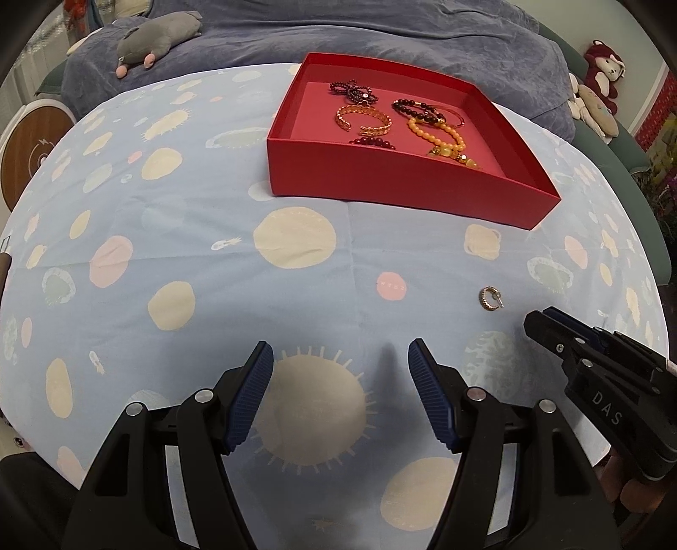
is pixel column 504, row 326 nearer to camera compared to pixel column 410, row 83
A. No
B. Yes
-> B
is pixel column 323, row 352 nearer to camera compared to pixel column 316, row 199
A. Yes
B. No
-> A
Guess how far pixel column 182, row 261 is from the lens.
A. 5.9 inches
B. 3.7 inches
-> A
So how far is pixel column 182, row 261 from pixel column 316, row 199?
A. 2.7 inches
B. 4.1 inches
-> B
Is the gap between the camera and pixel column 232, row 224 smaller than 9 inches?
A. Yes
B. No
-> A
